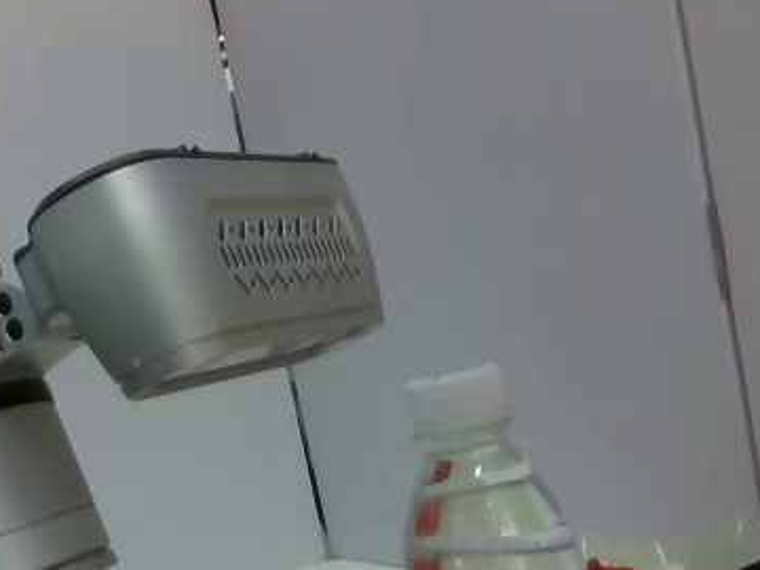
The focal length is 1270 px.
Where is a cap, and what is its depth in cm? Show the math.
Position in the image: (461, 400)
Edges: (409, 411), (502, 391)
Apparent span = sqrt((502 - 409)^2 + (411 - 391)^2) = 95 px
Physical span ≈ 3.0 cm
Distance = focal length * physical span / apparent span = 1270 * 3.0 / 95 = 40.1 cm
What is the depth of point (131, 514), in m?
0.945
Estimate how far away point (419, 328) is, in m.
0.839
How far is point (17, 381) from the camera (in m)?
0.313
